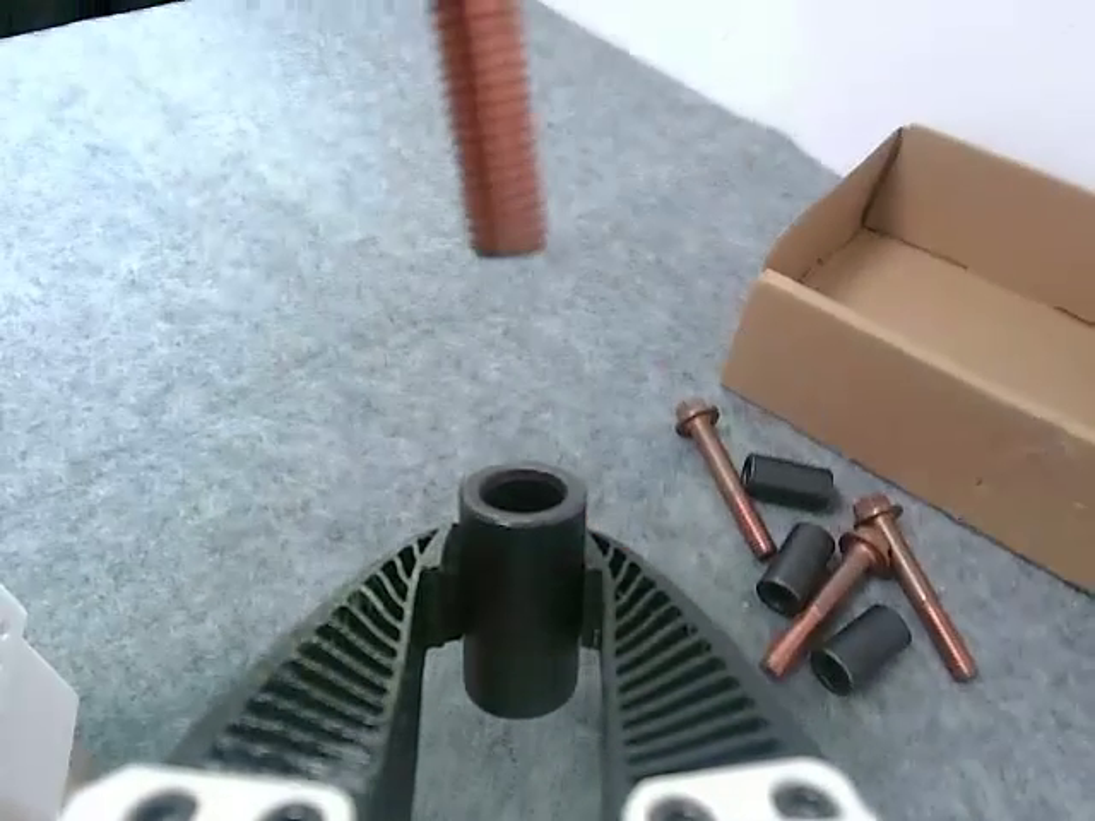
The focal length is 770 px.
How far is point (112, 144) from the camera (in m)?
0.446
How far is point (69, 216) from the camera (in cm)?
40.2
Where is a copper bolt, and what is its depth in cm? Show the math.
Location: (697, 418)
Edges: (688, 401), (753, 554)
Size in pixels = sqrt((753 - 688)^2 + (554 - 401)^2) = 166 px
Physical size: about 7.1 cm
Depth = focal length * physical size / size in pixels = 770 * 7.1 / 166 = 32.9 cm
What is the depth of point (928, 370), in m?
0.297
